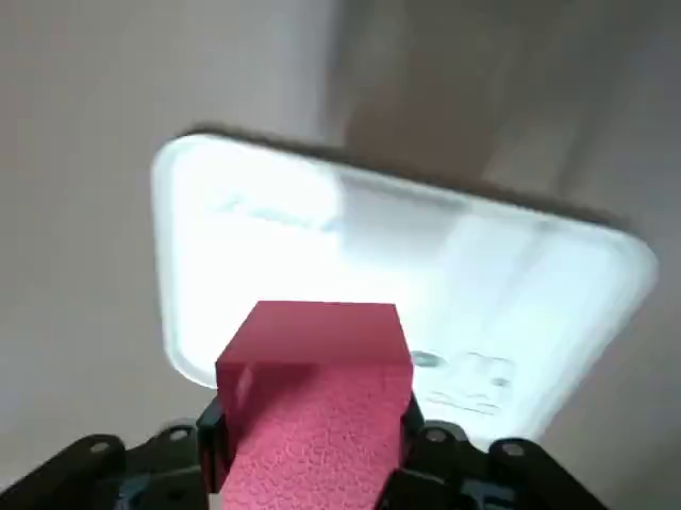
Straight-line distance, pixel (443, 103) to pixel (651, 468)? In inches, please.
About 13.9 in, straight-line.
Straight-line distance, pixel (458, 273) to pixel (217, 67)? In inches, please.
About 7.5 in, straight-line.
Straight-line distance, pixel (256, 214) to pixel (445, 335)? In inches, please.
About 6.2 in, straight-line.
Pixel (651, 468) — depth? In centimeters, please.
It's roughly 34.4 cm from the lens.
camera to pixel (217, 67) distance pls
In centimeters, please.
22.3 cm or so.
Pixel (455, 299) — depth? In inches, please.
Depth: 11.1 in.
